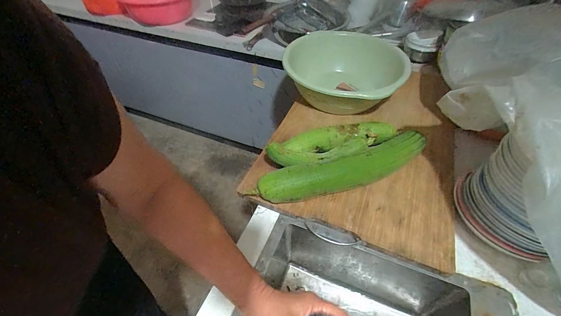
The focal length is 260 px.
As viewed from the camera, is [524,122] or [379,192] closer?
[524,122]

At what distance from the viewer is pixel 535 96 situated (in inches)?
13.42

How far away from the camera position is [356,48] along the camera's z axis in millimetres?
769

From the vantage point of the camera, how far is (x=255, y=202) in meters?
0.553

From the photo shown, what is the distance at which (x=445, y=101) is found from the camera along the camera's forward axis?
1.442ft

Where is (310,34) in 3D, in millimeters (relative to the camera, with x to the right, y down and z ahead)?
(92, -384, 799)

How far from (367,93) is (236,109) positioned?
91.7 centimetres

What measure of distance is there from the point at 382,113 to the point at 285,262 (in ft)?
1.577

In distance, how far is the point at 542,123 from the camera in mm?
326

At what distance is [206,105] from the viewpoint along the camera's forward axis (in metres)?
1.449

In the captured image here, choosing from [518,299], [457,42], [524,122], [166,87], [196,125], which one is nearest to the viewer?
[524,122]

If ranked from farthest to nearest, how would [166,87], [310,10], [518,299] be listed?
[166,87] > [310,10] > [518,299]

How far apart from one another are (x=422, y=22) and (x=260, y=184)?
0.828 metres

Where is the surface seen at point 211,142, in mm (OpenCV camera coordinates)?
(-459, -100, 1702)

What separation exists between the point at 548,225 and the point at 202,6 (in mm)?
1458

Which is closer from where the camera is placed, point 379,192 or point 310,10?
point 379,192

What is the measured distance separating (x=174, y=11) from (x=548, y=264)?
1.484 metres

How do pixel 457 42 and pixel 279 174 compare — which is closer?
pixel 279 174

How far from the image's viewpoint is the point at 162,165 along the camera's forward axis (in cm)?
34.2

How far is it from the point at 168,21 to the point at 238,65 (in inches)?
15.18

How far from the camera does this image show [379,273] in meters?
0.524

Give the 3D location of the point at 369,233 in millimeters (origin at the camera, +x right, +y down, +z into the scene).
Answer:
(169, 142, 485)

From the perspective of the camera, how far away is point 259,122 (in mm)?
1380
